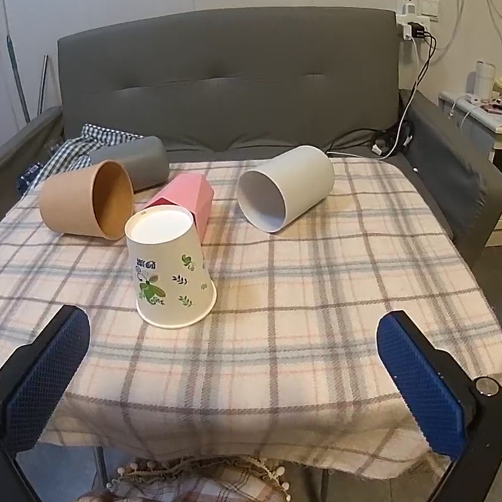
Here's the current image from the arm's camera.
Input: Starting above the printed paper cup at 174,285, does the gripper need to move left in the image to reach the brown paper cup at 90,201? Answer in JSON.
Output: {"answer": "yes"}
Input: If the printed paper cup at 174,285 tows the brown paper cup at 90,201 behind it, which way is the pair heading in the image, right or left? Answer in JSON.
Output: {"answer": "right"}
